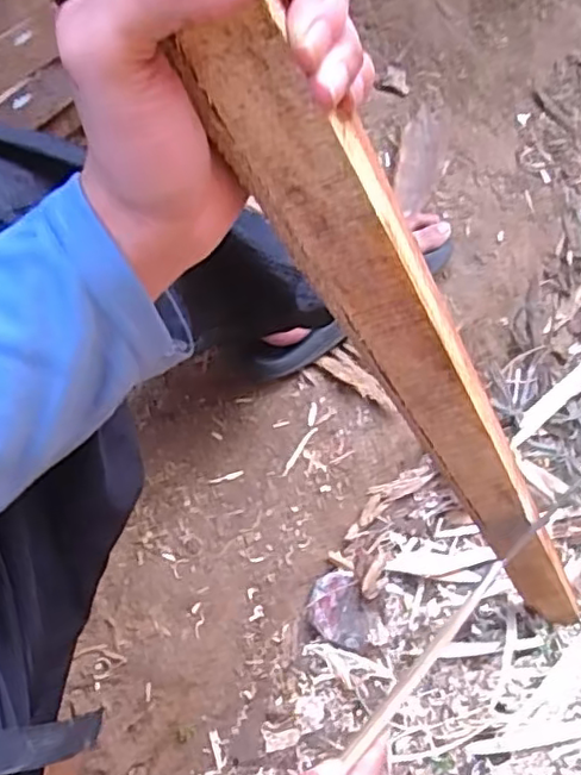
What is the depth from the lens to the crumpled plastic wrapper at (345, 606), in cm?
73.0
